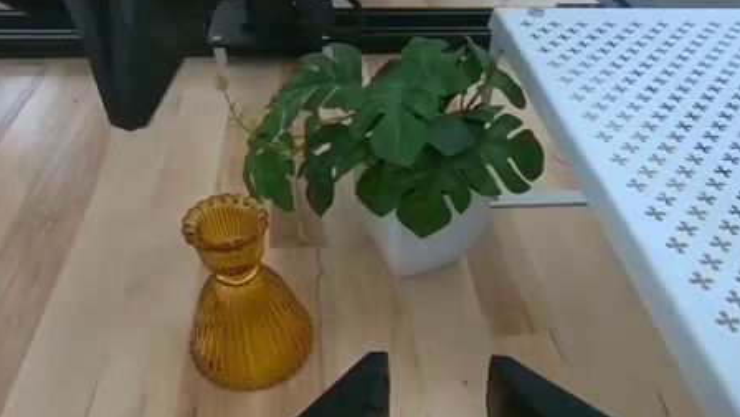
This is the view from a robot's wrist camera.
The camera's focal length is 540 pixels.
Input: my fingertips and the ribbed amber holder near x=253, y=330, less than 12 centimetres apart?
Output: No
Input: What planar nudge makes the fingers point straight at the white perforated platform? Tell me briefly.
Output: Roughly 13.4 centimetres right and 4.6 centimetres up.
Input: How far in the gripper's pointing direction does the white perforated platform lie beyond the fingertips? Tell me briefly.
Output: About 15.6 centimetres along the axis.
